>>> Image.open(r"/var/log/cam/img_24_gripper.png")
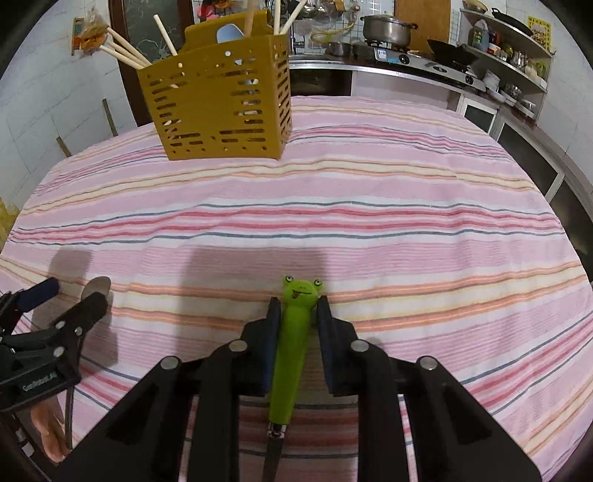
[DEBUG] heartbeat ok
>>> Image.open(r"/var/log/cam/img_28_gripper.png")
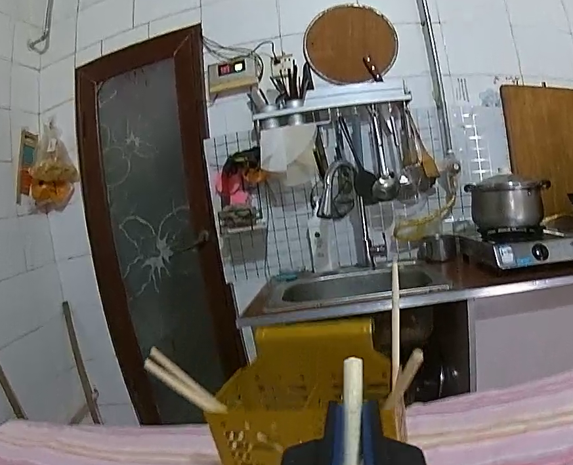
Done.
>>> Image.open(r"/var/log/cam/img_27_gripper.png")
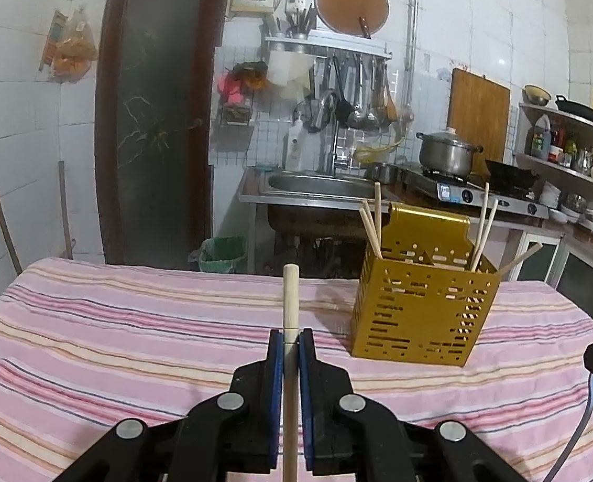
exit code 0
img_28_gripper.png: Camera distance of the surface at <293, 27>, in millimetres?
1546
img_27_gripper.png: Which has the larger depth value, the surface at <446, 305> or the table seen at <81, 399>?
surface at <446, 305>
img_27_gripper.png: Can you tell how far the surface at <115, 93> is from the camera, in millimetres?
1344
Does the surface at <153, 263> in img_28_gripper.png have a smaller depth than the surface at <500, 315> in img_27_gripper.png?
No.
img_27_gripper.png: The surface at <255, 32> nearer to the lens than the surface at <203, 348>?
No.
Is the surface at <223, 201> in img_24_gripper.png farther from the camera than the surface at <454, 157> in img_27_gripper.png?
No.
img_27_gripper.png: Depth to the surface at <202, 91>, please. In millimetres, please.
1401
